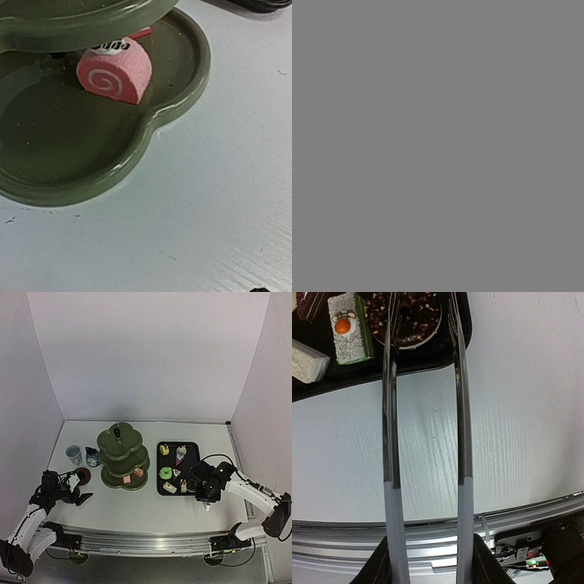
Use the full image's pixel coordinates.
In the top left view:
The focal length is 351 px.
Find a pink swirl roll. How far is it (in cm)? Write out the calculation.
Location: (114, 70)
Opposite edges: (81, 56), (150, 77)
Apparent size = sqrt((150 - 81)**2 + (77 - 56)**2) = 72 px
Physical size ~ 6.1 cm
Distance = focal length * physical size / apparent size = 351 * 6.1 / 72 = 29.7 cm
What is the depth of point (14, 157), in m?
0.28
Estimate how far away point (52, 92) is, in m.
0.32
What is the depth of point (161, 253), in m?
0.24
